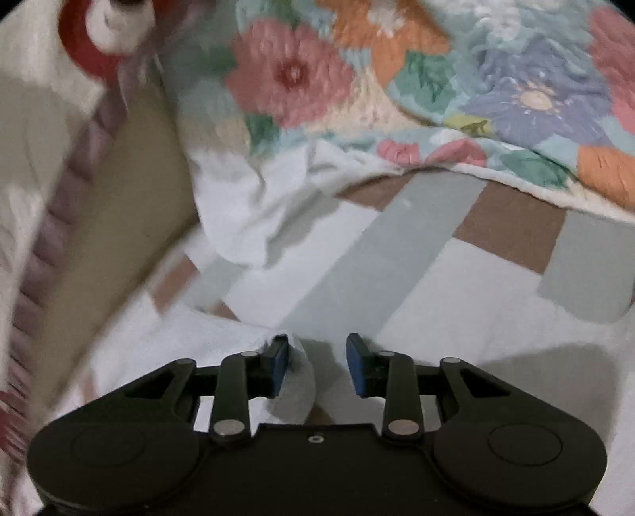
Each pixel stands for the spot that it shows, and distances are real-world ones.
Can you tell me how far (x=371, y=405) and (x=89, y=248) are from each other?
0.365m

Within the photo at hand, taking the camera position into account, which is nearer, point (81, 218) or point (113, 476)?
point (113, 476)

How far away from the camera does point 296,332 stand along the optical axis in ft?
0.638

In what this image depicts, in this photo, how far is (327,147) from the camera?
28.5cm

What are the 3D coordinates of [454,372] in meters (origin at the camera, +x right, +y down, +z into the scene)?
(0.043, 0.030, 0.082)

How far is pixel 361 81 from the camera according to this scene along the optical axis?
1.032ft

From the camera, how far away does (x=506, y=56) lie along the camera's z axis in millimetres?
173

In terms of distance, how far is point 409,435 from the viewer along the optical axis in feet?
0.174

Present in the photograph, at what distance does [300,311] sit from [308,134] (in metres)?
0.229

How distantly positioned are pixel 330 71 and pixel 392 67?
83mm

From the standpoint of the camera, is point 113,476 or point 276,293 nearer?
point 113,476

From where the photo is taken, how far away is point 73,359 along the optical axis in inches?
12.76

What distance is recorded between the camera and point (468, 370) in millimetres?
83

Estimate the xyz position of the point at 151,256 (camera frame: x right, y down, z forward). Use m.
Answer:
(-0.226, -0.027, 0.364)

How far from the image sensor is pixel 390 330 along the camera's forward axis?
16.6cm

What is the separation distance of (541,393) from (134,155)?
0.430 metres

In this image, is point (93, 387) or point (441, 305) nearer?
point (441, 305)
